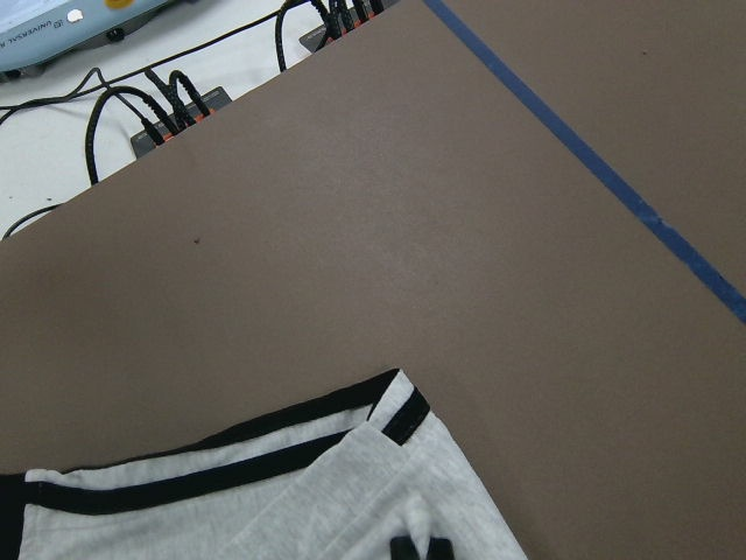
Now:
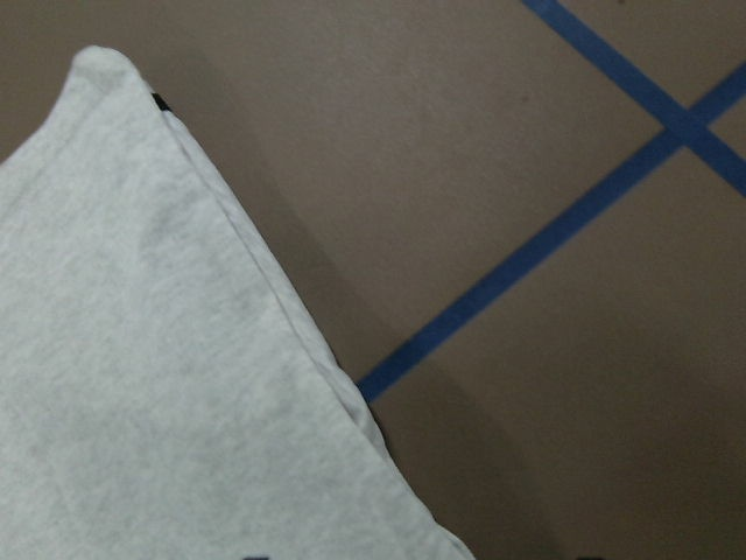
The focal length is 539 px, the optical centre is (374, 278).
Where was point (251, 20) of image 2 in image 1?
[505, 321]
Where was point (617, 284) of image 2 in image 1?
out of view
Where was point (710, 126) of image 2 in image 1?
out of view
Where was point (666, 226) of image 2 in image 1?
out of view
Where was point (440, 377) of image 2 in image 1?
out of view
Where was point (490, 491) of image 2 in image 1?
out of view
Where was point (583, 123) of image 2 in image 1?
out of view
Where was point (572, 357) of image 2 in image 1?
out of view
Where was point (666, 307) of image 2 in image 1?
out of view
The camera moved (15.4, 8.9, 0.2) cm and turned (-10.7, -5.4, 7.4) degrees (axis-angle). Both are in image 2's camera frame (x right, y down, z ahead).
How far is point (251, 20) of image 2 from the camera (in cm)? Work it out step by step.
In image 1: (505, 321)
Lens distortion: small
With the camera's turn undone = (505, 321) rotated by (10.7, 5.4, -7.4) degrees = (559, 199)
Shift in x = 559 - 251 = 308 px
Pixels from centre = 559 - 374 = 185 px
Depth = (focal length * move right - pixels from centre * move ahead) / shift = (539 * 15.4 - 185 * 0.2) / 308 = (8300.6 - 37) / 308 = 8263.6 / 308 = 26.8 cm
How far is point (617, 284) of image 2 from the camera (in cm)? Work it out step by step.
In image 1: out of view, so can't triangulate
Depth ≈ 20.2 cm
